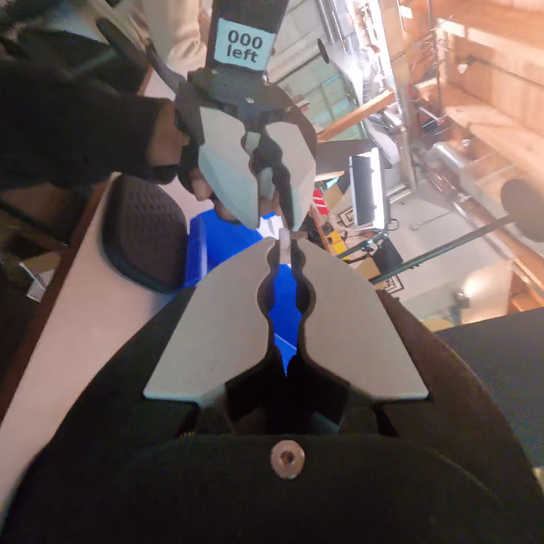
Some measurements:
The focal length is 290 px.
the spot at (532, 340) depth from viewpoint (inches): 24.8
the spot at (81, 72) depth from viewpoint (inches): 32.1
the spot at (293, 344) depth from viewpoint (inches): 24.3
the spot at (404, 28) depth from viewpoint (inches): 169.2
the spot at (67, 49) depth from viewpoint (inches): 31.8
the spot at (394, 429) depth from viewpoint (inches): 2.3
